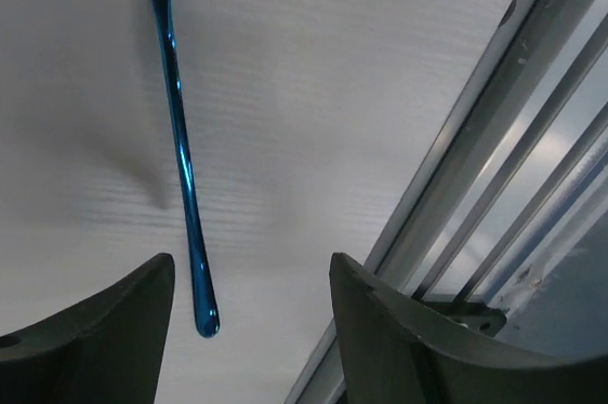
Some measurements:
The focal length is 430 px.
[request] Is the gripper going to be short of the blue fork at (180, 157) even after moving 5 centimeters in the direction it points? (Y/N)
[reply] N
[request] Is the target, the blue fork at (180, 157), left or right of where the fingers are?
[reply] Left
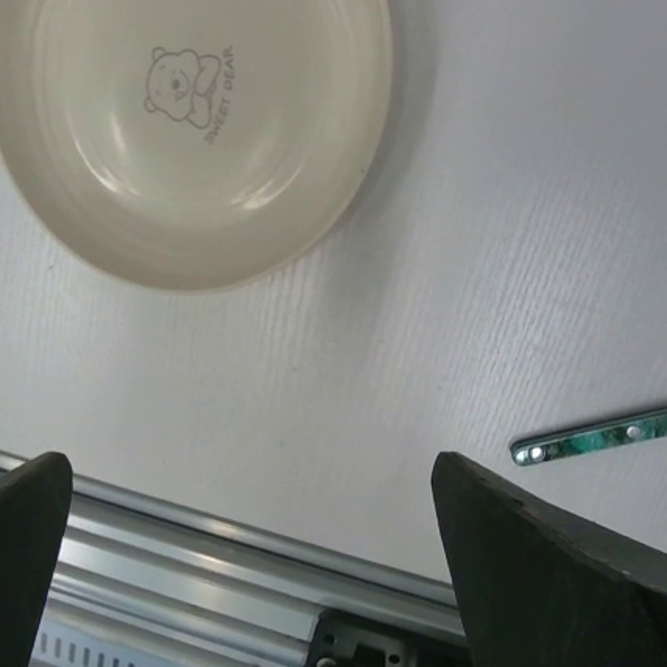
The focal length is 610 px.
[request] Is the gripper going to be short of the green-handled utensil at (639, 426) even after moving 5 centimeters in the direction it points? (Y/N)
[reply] Y
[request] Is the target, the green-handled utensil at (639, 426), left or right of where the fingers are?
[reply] Right
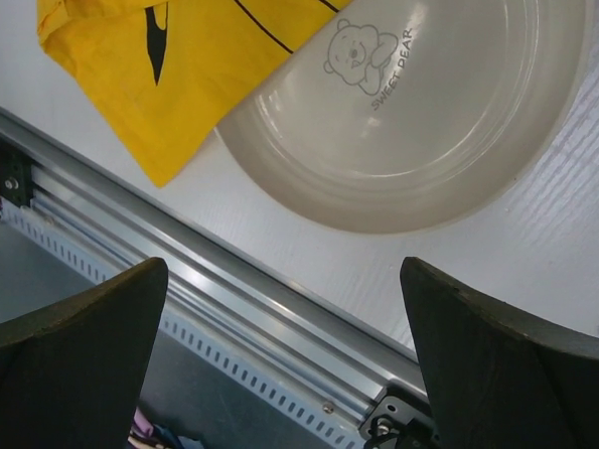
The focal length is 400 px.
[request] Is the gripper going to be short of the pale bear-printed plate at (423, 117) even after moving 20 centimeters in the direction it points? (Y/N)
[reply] N
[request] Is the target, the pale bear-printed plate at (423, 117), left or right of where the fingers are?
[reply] Right
